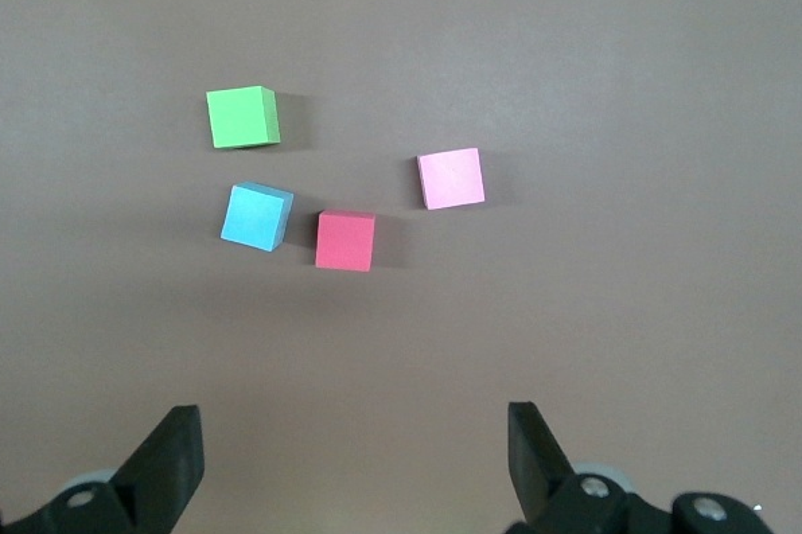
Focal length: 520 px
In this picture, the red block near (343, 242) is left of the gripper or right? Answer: Left.
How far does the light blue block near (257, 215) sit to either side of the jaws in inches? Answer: 5.2 in left.
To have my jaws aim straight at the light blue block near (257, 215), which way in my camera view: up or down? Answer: Up.
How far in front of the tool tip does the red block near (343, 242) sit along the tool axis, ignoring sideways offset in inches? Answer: 16.2 in.
